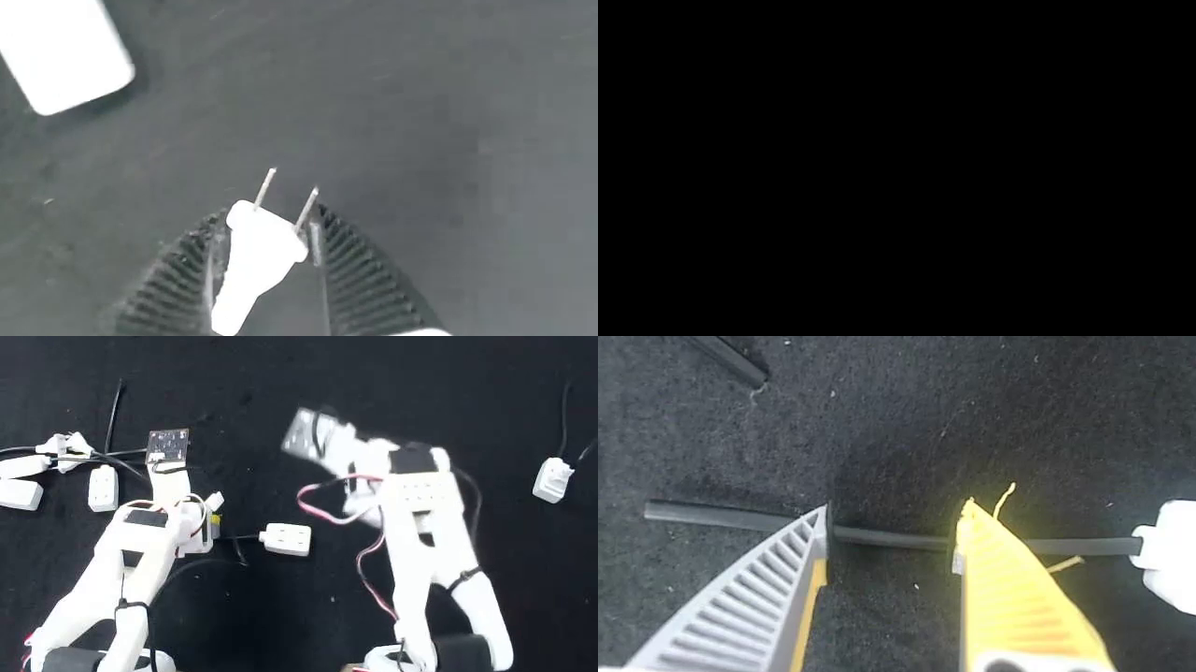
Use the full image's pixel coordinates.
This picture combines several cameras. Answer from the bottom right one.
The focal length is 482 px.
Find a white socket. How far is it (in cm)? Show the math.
Pixel: (1192, 562)
Edges: (1180, 500), (1180, 610)
Span in pixels = 610 − 500 = 110 px
Physical span ≈ 3.0 cm
Depth = focal length × physical span ÷ span in pixels = 482 × 3.0 ÷ 110 = 13.1 cm
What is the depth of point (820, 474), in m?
0.135
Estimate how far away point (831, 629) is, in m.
0.139
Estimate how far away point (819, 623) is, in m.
0.139
